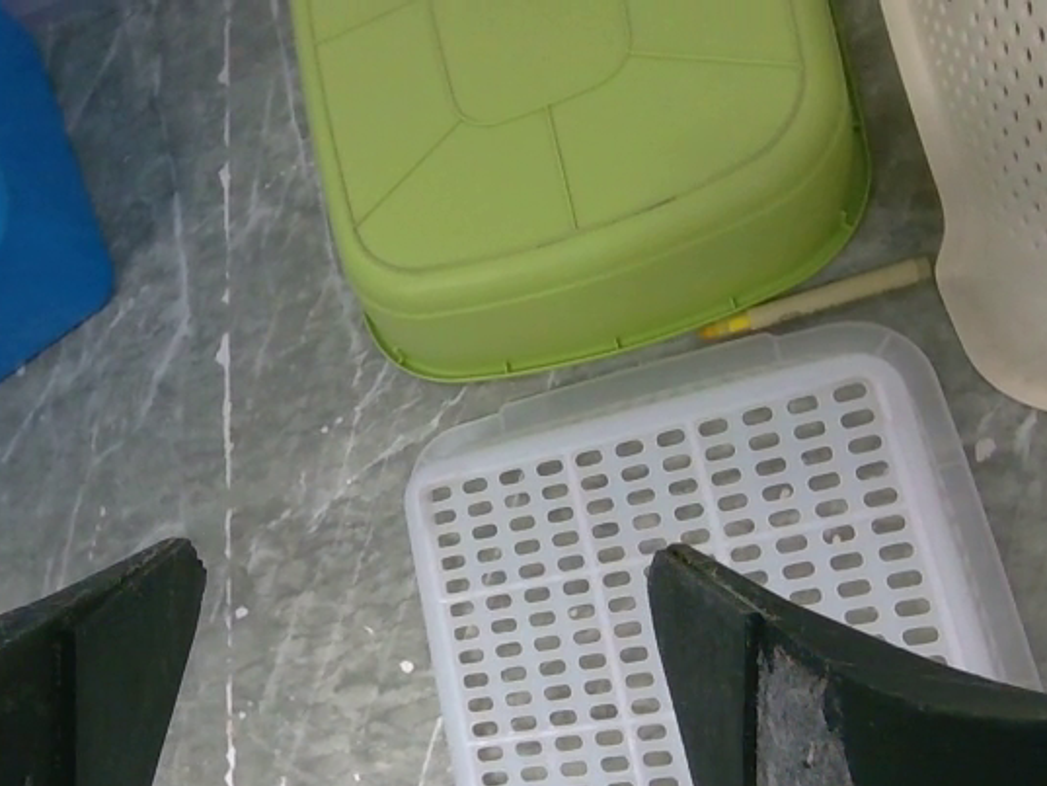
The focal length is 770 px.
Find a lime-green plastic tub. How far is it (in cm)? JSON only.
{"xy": [566, 184], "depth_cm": 33.8}
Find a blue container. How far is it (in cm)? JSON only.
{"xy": [20, 274], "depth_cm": 44.6}
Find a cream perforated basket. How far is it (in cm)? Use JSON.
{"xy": [977, 59], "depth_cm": 27.8}
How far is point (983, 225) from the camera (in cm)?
31.0
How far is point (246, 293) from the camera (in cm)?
48.8
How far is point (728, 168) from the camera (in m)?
0.315
